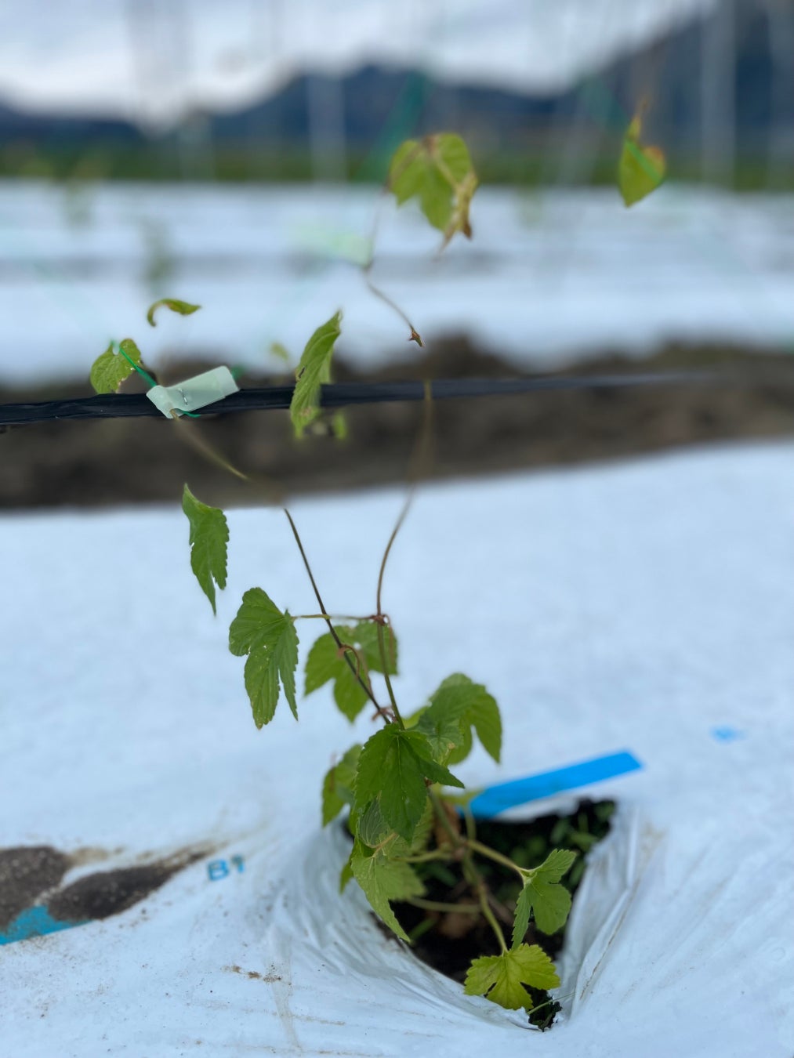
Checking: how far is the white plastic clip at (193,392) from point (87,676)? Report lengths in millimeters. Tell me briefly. The straight-line distance between the white plastic clip at (193,392) and point (87,676) is 402mm.
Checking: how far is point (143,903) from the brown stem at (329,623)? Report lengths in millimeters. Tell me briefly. The straight-line distance between point (143,903) and the brown stem at (329,623) is 245mm.
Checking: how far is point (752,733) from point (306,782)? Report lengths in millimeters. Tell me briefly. The straight-line distance between point (752,733) and point (306,782) is 340mm.
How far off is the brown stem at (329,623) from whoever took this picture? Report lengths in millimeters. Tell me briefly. The depth of the brown stem at (329,623) is 670mm.
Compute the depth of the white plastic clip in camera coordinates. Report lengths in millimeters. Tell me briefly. The white plastic clip has a depth from the camera of 652mm.
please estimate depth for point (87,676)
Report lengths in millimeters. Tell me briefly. The range from the camera to point (87,676) is 973mm.
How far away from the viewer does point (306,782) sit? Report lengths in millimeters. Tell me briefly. The distance from the camera to point (306,782) is 880mm.
